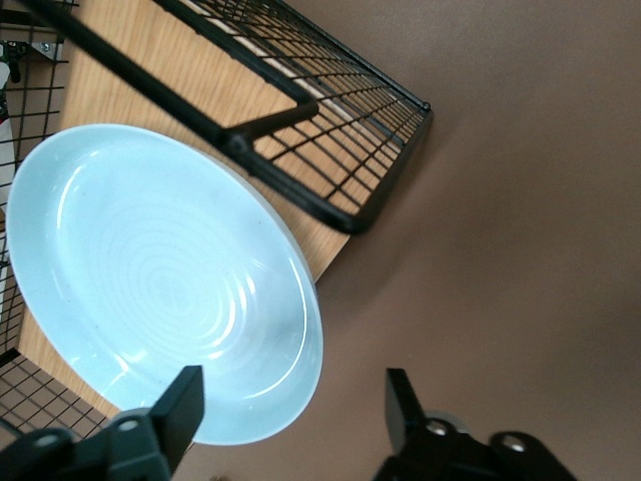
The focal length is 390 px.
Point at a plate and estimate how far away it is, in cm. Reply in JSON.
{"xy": [161, 282], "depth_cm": 20.1}
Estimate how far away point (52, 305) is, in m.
0.215
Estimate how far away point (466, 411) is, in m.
0.389
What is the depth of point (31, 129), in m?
0.414
